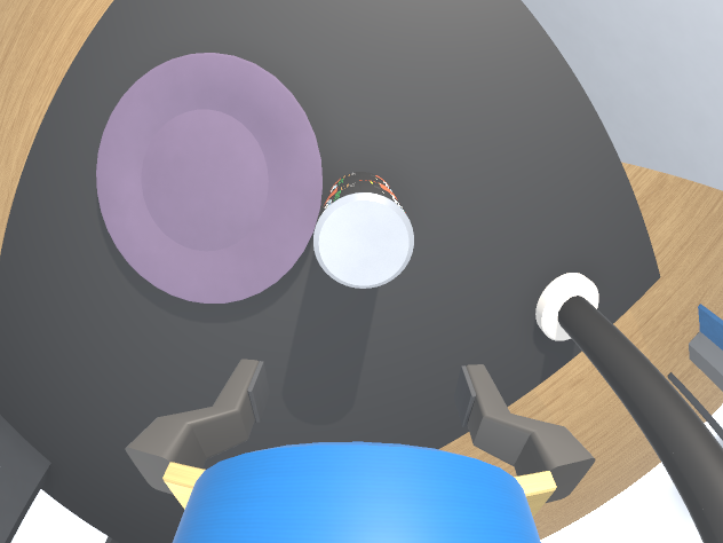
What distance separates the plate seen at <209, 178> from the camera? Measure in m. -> 0.308 m
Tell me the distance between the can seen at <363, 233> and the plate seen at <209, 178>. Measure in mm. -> 194 mm
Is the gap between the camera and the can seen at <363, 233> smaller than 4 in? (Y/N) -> N
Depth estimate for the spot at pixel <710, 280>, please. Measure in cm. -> 140.3 cm
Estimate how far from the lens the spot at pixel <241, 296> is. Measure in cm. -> 34.1 cm
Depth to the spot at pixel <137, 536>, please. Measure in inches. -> 29.5 in
